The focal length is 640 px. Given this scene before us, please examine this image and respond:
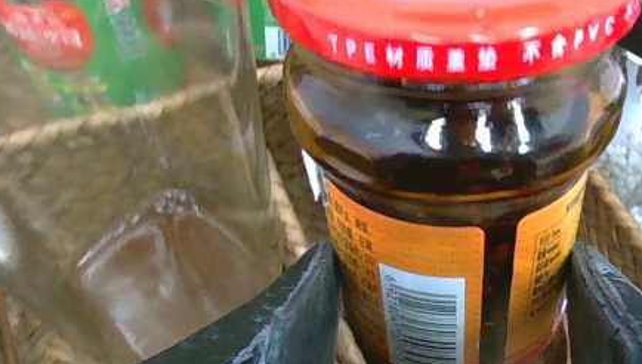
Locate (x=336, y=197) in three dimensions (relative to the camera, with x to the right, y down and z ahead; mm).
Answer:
(3, 3, 111)

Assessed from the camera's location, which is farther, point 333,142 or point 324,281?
point 324,281

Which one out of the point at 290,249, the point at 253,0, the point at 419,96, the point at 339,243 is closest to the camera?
the point at 419,96

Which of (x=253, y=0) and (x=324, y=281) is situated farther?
(x=253, y=0)

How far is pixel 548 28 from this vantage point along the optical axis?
77 mm

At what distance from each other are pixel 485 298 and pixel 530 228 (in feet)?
0.056

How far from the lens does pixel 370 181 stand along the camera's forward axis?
96 millimetres

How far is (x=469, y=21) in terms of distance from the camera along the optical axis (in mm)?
78

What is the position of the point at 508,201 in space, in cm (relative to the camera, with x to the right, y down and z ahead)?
(2.9, 0.3, 9.5)

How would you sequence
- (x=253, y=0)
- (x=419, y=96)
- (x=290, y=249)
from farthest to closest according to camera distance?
(x=253, y=0) > (x=290, y=249) > (x=419, y=96)

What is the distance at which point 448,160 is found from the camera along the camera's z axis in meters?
0.089

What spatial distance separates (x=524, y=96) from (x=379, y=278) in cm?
4.5

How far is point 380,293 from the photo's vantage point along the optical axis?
0.119 m

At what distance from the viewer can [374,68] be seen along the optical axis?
0.272ft

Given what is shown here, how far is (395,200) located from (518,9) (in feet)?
0.113

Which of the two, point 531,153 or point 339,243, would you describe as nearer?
point 531,153

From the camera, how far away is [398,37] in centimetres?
7.9

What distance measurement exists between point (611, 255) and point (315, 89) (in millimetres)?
123

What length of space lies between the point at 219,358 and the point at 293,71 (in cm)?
4.4

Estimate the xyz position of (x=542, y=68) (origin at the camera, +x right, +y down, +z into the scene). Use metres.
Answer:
(0.029, -0.015, 0.079)

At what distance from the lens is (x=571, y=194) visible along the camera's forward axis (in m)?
0.103

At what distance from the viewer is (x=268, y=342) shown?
0.093 meters
